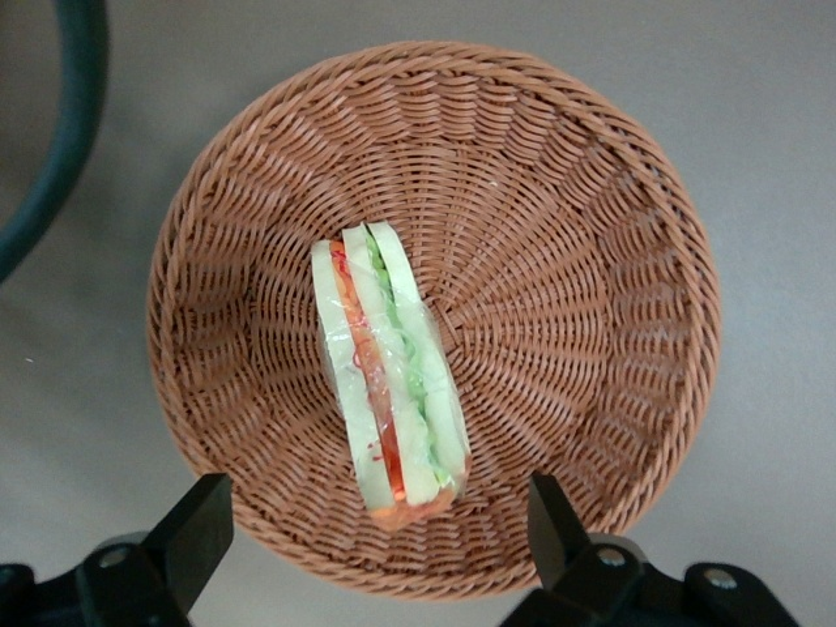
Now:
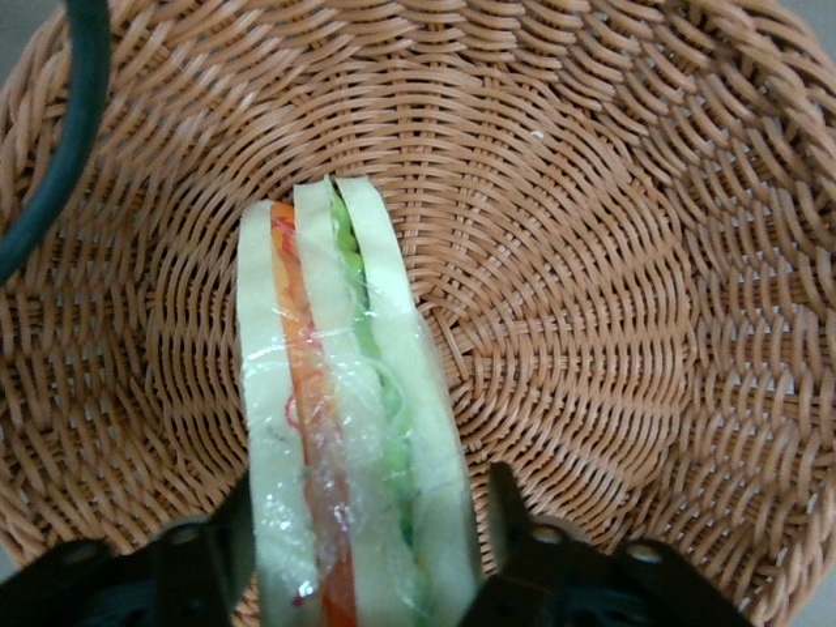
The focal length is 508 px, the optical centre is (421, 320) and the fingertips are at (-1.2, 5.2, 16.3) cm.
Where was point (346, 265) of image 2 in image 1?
[379, 277]
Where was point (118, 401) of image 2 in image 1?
[237, 373]
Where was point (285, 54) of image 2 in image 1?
[331, 148]
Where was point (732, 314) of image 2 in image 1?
[630, 291]
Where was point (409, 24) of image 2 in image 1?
[407, 123]
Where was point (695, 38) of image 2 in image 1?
[575, 129]
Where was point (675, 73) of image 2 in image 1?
[570, 146]
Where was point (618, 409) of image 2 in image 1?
[561, 358]
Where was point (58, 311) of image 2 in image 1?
[203, 317]
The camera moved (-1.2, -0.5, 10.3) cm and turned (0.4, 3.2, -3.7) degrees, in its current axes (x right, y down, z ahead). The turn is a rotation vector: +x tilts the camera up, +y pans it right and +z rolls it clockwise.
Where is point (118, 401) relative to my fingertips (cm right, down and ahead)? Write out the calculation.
Match in image 1: (237, 373)
Lens distortion: small
Corrected for the turn = (237, 373) rotated by (-0.4, -3.2, 3.7) degrees = (201, 365)
Parallax in x = 201 - 118 = 83 px
Pixels from centre = 201 - 421 = -220 px
Depth = (focal length * move right - pixels from centre * move ahead) / parallax = (508 * (-1.2) - (-220) * 10.3) / 83 = (-609.6 - (-2266)) / 83 = 1656.4 / 83 = 20.0 cm
Right of the camera = (x - centre x) * depth / focal length = (118 - 421) * 20.0 / 508 = -11.9 cm
Down from the camera = (y - centre y) * depth / focal length = (401 - 320) * 20.0 / 508 = 3.2 cm
Offset = (right, down, depth) - fingertips = (-11.9, 3.2, 20.0) - (-1.2, 5.2, 16.3) = (-10.7, -2.0, 3.7) cm
If I closed now, would that point be between the fingertips? no
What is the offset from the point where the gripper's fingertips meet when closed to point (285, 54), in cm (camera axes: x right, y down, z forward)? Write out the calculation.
Match in image 1: (331, 148)
Lens distortion: small
Corrected for the turn = (331, 148) rotated by (-0.4, -3.2, 3.7) degrees = (313, 144)
Parallax in y = 144 - 54 = 90 px
Pixels from centre = 144 - 320 = -176 px
Depth = (focal length * move down - pixels from centre * move ahead) / parallax = (508 * (-0.5) - (-176) * 10.3) / 90 = (-254 - (-1812.8)) / 90 = 1558.8 / 90 = 17.3 cm
Right of the camera = (x - centre x) * depth / focal length = (285 - 421) * 17.3 / 508 = -4.6 cm
Down from the camera = (y - centre y) * depth / focal length = (54 - 320) * 17.3 / 508 = -9.1 cm
Offset = (right, down, depth) - fingertips = (-4.6, -9.1, 17.3) - (-1.2, 5.2, 16.3) = (-3.4, -14.3, 1.0) cm
If I closed now, would that point be between the fingertips? no
